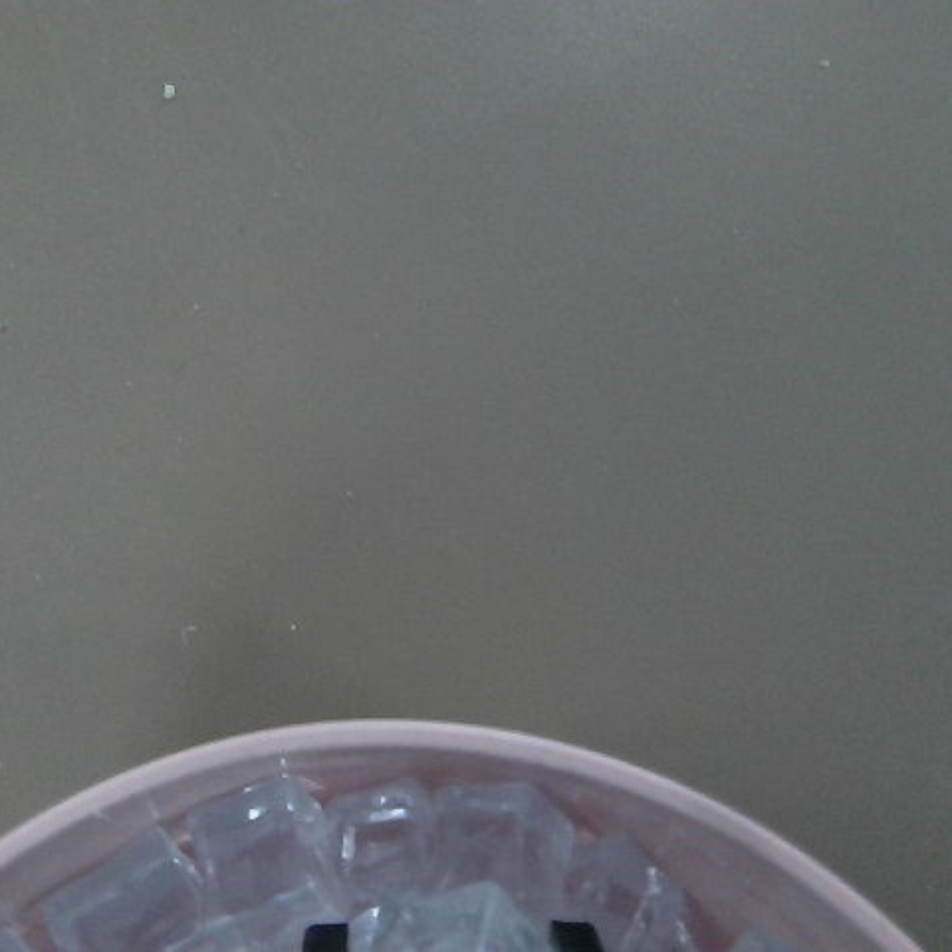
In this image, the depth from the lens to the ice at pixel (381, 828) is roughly 6.5 inches.
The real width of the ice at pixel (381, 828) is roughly 0.7 inches.
